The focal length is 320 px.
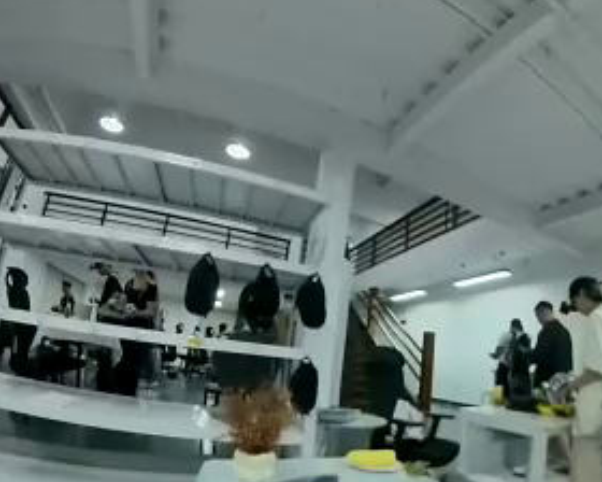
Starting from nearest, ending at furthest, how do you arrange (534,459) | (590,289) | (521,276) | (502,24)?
(534,459), (590,289), (502,24), (521,276)

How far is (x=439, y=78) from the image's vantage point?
2.069 meters

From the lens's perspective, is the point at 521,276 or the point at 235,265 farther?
the point at 521,276

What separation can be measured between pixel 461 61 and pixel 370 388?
2273 mm

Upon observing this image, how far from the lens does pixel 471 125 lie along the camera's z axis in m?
2.377

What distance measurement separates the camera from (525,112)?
2061 mm

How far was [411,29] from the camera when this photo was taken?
1791 mm

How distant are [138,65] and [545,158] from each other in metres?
3.246

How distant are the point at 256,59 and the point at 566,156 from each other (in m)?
2.608

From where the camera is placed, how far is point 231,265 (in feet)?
5.619

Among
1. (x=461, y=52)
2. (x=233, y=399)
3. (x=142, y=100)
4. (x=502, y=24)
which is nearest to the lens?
(x=233, y=399)

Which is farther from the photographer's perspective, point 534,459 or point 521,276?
point 521,276

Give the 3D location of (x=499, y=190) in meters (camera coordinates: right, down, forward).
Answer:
(2.041, -0.620, 3.044)

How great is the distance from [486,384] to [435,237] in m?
2.509

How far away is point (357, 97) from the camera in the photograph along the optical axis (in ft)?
8.042

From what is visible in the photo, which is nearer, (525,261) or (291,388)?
(291,388)

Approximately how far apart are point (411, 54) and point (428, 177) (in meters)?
1.134

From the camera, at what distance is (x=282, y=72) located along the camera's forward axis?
2347 millimetres

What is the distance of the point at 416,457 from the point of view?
5.220 feet

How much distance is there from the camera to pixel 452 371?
4.816 meters

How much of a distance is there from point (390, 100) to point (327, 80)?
479mm

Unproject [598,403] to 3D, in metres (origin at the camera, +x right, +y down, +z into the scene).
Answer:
(1.378, 0.715, 0.975)

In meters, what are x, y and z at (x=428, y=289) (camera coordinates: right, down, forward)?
(2.522, 0.913, 6.054)
